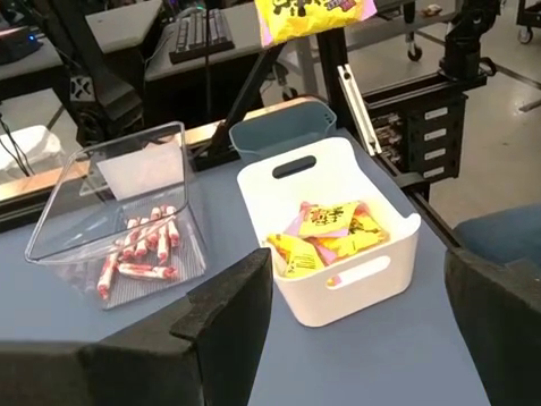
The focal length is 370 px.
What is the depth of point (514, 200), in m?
1.599
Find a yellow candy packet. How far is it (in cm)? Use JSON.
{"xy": [321, 18], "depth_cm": 20.5}
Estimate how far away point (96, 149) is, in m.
0.504
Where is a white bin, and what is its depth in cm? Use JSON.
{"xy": [331, 183], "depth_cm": 46.4}
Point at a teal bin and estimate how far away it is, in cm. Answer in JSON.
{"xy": [294, 126], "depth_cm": 59.6}
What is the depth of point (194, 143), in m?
0.644
